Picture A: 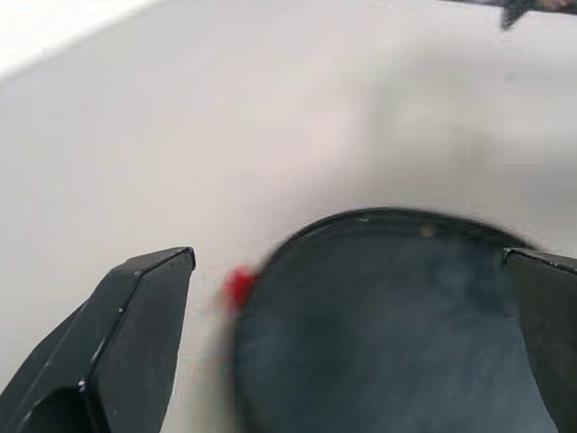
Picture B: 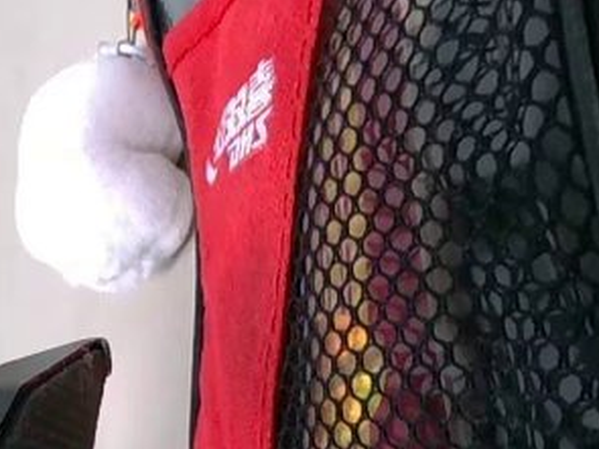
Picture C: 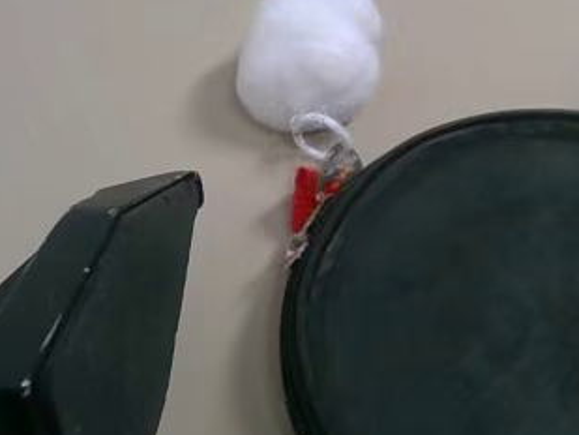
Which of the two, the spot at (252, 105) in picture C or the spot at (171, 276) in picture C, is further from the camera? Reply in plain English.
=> The spot at (252, 105) in picture C is the farther one.
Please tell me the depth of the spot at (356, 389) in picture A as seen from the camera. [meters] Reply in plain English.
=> Roughly 0.186 m.
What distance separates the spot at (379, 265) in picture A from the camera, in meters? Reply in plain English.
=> Close to 0.239 m.
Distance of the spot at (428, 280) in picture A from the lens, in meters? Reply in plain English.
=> It's 0.231 m away.
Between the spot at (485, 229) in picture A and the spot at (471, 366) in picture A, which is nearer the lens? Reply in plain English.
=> That would be the spot at (471, 366) in picture A.
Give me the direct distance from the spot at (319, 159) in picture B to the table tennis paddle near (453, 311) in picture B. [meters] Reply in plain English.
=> My estimate is 0.042 m.
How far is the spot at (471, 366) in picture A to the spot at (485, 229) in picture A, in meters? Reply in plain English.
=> roughly 0.092 m
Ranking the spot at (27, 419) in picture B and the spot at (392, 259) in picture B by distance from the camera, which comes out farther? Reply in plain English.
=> The spot at (392, 259) in picture B, I'd say.
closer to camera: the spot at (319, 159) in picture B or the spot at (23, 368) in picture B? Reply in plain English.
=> It's the spot at (23, 368) in picture B.
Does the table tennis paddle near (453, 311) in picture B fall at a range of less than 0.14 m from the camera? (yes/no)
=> yes
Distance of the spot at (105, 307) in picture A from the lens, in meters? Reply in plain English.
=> Close to 0.069 m.
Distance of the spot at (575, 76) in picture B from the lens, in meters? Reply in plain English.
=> The spot at (575, 76) in picture B sits about 0.081 m away.
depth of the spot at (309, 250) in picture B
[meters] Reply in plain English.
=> The spot at (309, 250) in picture B sits about 0.133 m away.
